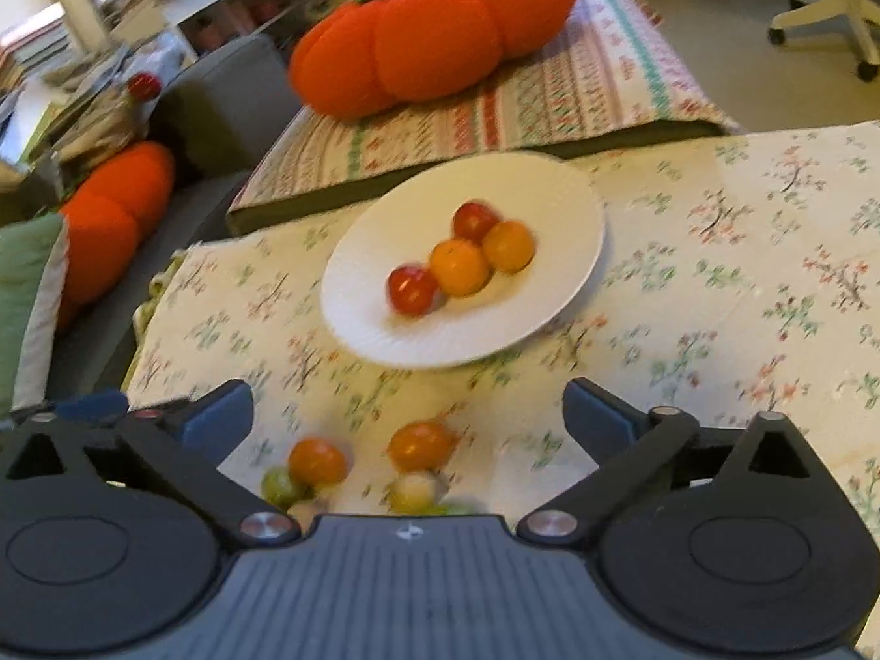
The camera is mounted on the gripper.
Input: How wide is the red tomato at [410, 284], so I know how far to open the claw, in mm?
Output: 34 millimeters.
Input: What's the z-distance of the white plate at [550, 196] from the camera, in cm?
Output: 34.9 centimeters.
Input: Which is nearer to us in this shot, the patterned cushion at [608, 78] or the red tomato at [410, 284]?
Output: The red tomato.
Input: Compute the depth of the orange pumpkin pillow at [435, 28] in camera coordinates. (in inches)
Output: 15.8 inches.
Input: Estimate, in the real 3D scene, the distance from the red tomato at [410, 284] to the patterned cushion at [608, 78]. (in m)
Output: 0.267 meters.
